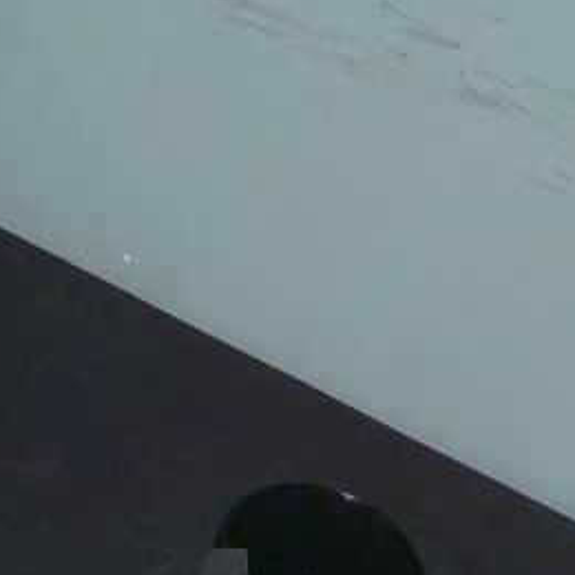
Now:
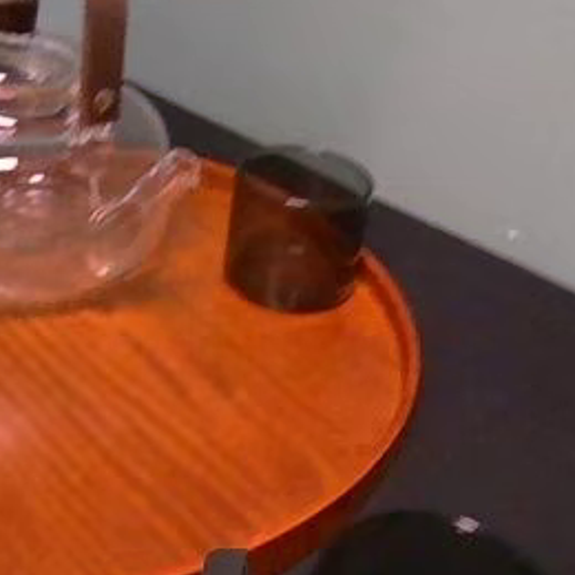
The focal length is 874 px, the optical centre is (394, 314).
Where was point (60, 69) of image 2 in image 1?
out of view
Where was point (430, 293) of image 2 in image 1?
[0, 330]
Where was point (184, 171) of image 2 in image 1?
out of view
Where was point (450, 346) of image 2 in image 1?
[4, 399]
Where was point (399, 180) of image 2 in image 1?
out of view
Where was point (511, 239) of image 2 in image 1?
[124, 263]
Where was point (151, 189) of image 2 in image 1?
out of view
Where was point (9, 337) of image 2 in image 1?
out of view
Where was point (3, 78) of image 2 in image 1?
out of view
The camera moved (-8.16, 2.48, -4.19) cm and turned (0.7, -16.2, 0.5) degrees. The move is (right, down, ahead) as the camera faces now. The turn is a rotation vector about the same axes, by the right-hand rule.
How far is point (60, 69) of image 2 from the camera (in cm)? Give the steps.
Same point in image 1: out of view, so can't triangulate
Depth: about 35.6 cm
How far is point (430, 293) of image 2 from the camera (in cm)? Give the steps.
Same point in image 1: (0, 330)
Lens distortion: small
With the camera's turn undone = (0, 330) rotated by (-0.7, 16.2, -0.5) degrees = (270, 341)
Shift in x = 270 - 430 = -160 px
Pixels from centre = 270 - 394 = -124 px
Depth = (focal length * move right - pixels from centre * move ahead) / shift = (874 * (-8.16) - (-124) * (-4.19)) / (-160) = (-7131.84 - 519.56) / (-160) = -7651.4 / (-160) = 47.8 cm
